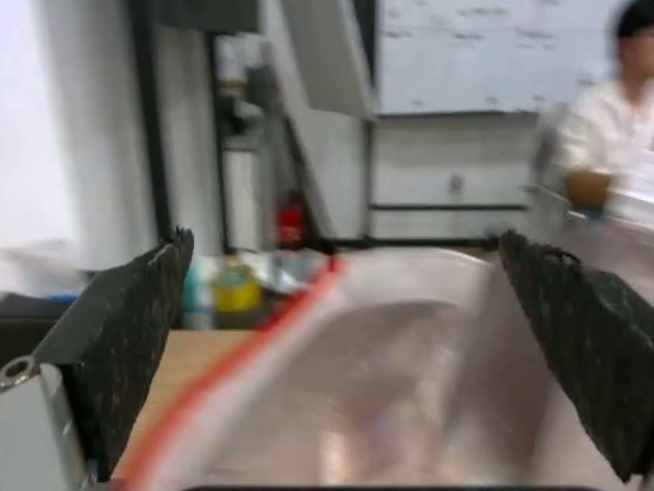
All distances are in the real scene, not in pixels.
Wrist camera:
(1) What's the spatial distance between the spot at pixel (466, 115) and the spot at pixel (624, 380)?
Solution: 111.2 inches.
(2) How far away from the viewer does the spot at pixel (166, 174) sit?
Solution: 29.8 inches.
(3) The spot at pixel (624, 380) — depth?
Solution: 3.2 inches.
